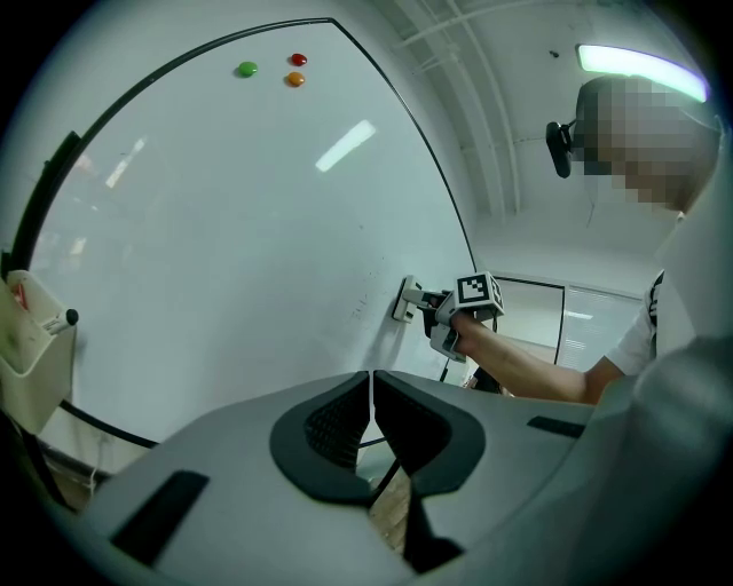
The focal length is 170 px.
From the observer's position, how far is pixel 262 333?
21.5 centimetres

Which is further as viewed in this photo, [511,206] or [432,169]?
[511,206]

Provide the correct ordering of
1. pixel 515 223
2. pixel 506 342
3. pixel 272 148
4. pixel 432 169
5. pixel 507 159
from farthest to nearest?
pixel 515 223, pixel 507 159, pixel 432 169, pixel 506 342, pixel 272 148

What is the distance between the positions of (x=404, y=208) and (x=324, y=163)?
8.64 inches

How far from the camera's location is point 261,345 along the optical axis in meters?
0.215

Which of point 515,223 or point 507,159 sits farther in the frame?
point 515,223

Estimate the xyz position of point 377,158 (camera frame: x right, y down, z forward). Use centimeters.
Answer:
(1.9, -27.0, 30.9)

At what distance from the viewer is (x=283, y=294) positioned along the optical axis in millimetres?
230

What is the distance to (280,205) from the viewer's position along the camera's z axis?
20.7 cm

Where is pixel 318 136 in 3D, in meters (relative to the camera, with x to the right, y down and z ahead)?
(-0.079, -0.246, 0.220)

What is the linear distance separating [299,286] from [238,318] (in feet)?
0.309

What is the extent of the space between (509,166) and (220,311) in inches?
107.75

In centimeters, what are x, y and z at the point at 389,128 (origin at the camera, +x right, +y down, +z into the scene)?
(5.1, -37.6, 31.8)

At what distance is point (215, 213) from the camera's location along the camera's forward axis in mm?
155

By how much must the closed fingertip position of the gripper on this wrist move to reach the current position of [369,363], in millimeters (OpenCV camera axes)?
(-5, 116, 266)

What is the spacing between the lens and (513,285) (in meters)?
3.085

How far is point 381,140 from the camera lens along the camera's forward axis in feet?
1.014

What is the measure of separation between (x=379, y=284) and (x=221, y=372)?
1.024 feet

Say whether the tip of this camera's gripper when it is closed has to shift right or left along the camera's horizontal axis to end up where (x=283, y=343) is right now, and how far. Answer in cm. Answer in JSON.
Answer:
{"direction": "left", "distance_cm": 13.4}

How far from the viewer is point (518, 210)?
184.7 cm

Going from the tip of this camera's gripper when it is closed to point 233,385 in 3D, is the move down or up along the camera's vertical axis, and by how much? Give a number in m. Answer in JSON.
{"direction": "down", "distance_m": 0.081}

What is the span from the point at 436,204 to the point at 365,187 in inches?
12.17

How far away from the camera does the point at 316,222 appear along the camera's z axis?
0.816ft

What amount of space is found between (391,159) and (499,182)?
221.3 centimetres

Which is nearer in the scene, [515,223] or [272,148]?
[272,148]

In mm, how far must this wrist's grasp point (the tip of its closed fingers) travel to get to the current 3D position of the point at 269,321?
182

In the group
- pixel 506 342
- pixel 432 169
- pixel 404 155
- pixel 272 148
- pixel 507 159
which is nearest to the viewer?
pixel 272 148
